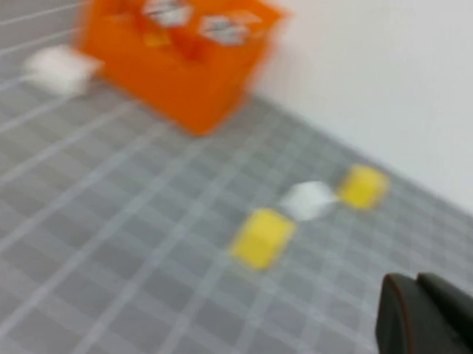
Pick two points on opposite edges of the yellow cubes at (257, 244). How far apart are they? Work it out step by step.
True size ≈ 5.5 cm
Edges: (246, 263), (277, 213)
Size in the image = sqrt((277 - 246)^2 + (263 - 213)^2) = 59 px
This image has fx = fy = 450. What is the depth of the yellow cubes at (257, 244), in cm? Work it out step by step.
Distance from the camera = focal length * true size / size in the image = 450 * 5.5 / 59 = 41.9 cm
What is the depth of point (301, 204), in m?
0.489
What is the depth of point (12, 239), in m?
0.339
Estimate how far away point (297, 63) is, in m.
0.636
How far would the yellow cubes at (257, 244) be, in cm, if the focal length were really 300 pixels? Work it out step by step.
Distance from the camera = focal length * true size / size in the image = 300 * 5.5 / 59 = 28.0 cm
